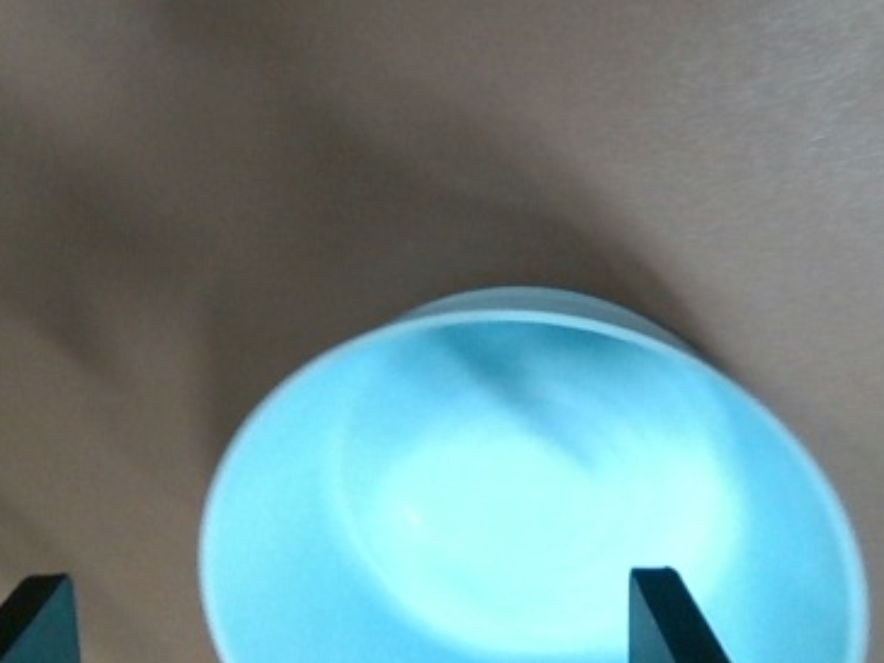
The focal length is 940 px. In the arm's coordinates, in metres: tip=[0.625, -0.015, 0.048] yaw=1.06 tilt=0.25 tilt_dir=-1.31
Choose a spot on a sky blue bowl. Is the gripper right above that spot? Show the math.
Sky blue bowl: pixel (440, 501)
Going straight down, the gripper lands at: (401, 472)
Offset right in the image ≈ 0.008 m
Offset up in the image ≈ -0.007 m
Image right, in the arm's axes = (cos(yaw), sin(yaw)) = (cos(1.06), sin(1.06)) = (0.489, 0.872)
Image up, in the arm's axes = (-sin(yaw), cos(yaw)) = (-0.872, 0.489)
Move = offset right * image right + offset up * image up = 0.008 * (0.489, 0.872) + (-0.007) * (-0.872, 0.489) = (0.010, 0.004) m
Target = tip + move = (0.625, -0.015) + (0.010, 0.004) = (0.635, -0.011) m
Distance to move = sqrt(0.010^2 + 0.004^2) = 0.011 m
Lined up (within 0.02 m)? 0.011 < 0.02, so yes
